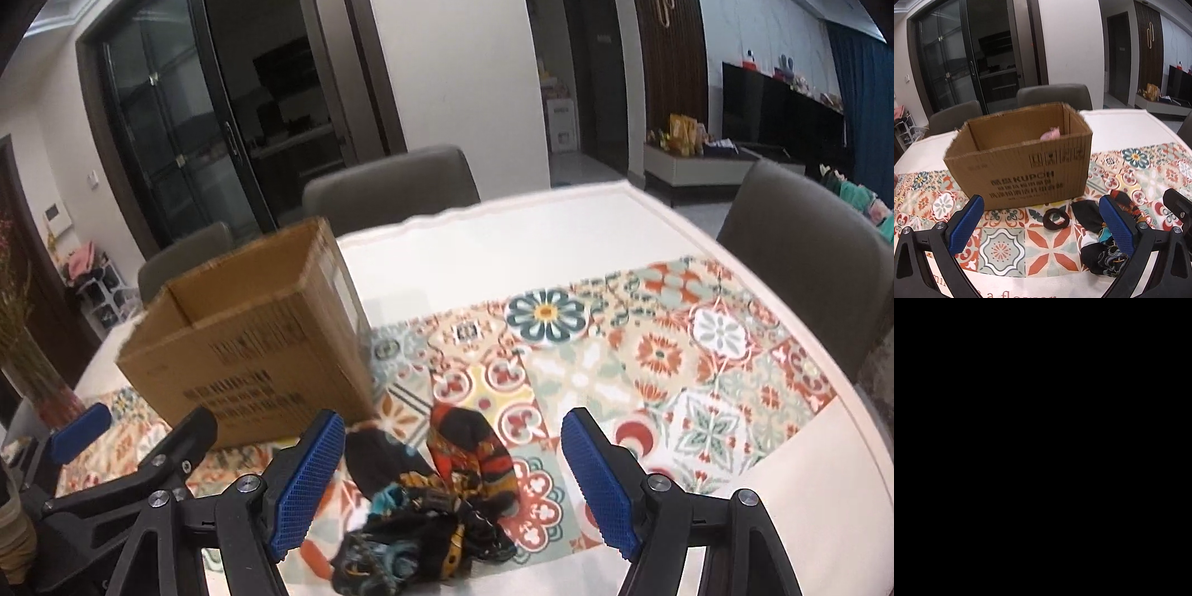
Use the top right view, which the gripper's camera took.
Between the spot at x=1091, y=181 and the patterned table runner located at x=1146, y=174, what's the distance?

Measured point to point, the spot at x=1091, y=181 and the patterned table runner located at x=1146, y=174 are 164 millimeters apart.

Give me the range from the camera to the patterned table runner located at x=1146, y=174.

Seen from the camera, the patterned table runner located at x=1146, y=174 lies at a depth of 296 millimeters.

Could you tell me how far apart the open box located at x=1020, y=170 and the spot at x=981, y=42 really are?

Taking depth into account, the open box located at x=1020, y=170 and the spot at x=981, y=42 are 3722 millimeters apart.

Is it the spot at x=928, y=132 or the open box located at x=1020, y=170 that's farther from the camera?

As for the spot at x=928, y=132 and the open box located at x=1020, y=170, the farther away is the spot at x=928, y=132.

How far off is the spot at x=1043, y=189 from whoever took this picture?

Judging by eye, the spot at x=1043, y=189 is 242 millimeters from the camera.

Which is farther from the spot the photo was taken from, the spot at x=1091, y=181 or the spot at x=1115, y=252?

Looking at the spot at x=1091, y=181 and the spot at x=1115, y=252, the one further back is the spot at x=1091, y=181.

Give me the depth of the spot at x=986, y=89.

The spot at x=986, y=89 has a depth from the camera of 3069 millimeters.

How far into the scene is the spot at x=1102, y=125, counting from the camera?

The spot at x=1102, y=125 has a depth from the camera of 512 millimeters.

